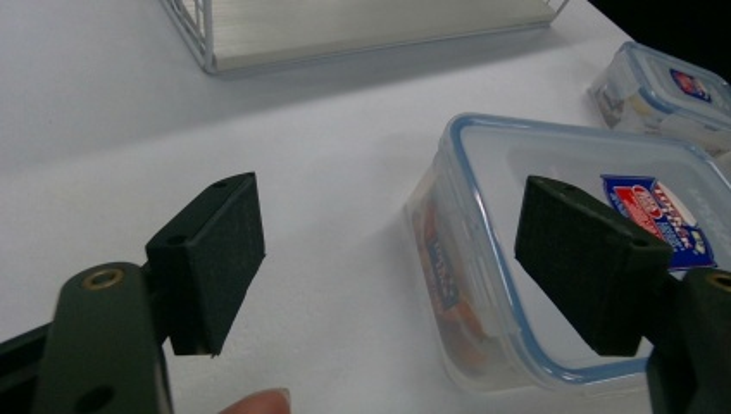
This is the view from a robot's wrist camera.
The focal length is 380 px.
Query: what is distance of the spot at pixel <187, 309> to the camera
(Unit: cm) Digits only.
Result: 7.2
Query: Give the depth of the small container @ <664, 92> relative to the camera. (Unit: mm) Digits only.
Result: 305
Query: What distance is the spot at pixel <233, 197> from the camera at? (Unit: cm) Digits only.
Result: 8.8
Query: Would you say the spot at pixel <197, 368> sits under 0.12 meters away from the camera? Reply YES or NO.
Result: NO
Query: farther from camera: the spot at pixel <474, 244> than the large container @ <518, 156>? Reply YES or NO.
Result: NO
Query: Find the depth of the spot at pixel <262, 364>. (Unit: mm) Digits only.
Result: 158
